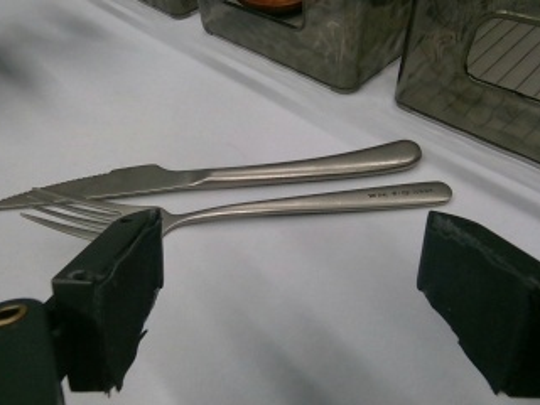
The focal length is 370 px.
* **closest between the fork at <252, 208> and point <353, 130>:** The fork at <252, 208>.
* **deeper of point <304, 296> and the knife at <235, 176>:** The knife at <235, 176>.
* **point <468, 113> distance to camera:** 18.6 centimetres.
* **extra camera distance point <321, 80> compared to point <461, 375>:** 10.8 centimetres.
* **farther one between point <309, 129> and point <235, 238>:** Point <309, 129>.
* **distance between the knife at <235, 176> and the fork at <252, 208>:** 2.2 centimetres.
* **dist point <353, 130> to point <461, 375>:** 12.7 centimetres.
